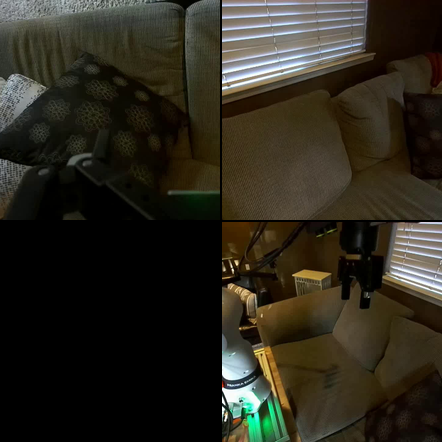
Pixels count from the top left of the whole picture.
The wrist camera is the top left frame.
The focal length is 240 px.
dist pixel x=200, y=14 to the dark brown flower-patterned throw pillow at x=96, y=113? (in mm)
That's roughly 461 mm.

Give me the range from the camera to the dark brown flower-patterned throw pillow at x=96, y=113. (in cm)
It's 69.1 cm away.

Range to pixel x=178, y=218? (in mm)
Pixel x=178, y=218 sits about 71 mm away.

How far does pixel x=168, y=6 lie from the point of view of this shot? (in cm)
It's 80.4 cm away.

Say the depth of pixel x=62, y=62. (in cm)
About 94.0 cm.

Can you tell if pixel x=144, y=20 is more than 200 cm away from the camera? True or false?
false

